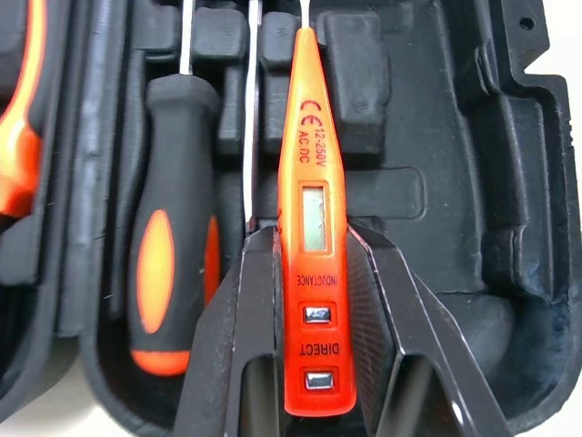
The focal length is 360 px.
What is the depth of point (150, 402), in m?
0.090
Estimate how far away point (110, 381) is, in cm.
8.8
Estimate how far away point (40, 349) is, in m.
0.094
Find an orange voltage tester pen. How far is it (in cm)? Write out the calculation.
Pixel: (311, 209)
Endpoints: (279, 209), (346, 207)
Span in the image = sqrt((346 - 279)**2 + (209 - 207)**2) = 67 px
True span ~ 1.7 cm
Depth = focal length * true span / span in the image = 360 * 1.7 / 67 = 9.1 cm
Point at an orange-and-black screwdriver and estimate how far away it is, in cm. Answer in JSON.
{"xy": [168, 264], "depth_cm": 9.5}
